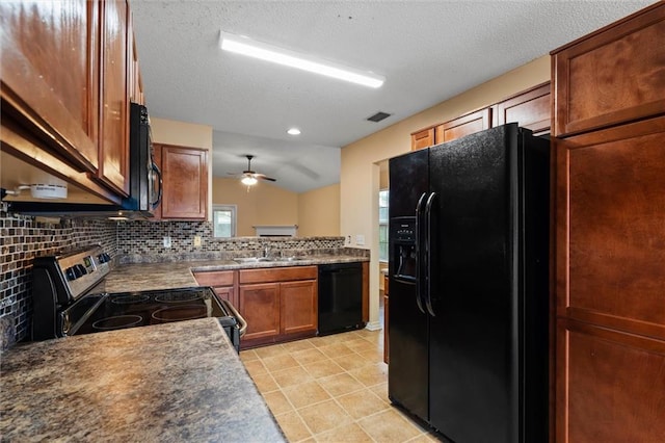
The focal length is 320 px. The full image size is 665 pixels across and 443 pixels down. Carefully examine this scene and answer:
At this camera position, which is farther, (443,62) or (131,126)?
(443,62)

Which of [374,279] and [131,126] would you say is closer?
[131,126]

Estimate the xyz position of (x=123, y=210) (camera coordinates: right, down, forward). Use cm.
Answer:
(-79, -4, 122)

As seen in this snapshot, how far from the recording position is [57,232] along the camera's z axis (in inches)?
60.2

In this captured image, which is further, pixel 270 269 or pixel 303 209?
pixel 303 209

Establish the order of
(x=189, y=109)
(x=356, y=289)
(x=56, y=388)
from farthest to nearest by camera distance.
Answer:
(x=356, y=289), (x=189, y=109), (x=56, y=388)

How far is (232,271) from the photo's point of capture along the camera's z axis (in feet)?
10.9

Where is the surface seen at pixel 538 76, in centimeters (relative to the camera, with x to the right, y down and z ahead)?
(146, -103, 229)

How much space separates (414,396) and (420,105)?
8.27 feet

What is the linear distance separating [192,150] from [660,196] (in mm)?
3579

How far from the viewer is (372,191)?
410cm

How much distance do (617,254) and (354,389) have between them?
2.00 metres

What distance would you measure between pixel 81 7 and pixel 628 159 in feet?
5.81

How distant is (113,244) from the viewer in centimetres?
312

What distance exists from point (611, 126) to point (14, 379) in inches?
85.9

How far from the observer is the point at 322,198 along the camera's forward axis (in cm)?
805

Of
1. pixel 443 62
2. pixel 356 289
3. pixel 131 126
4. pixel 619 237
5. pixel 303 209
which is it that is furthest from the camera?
pixel 303 209

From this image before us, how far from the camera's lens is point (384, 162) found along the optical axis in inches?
162

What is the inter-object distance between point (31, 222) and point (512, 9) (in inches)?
98.2

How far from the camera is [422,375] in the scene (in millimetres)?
2049

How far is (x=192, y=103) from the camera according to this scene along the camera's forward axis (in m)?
3.06

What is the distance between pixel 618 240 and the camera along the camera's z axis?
51.5 inches

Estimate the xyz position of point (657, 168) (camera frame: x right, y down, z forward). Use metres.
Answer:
(1.22, -0.20, 1.21)
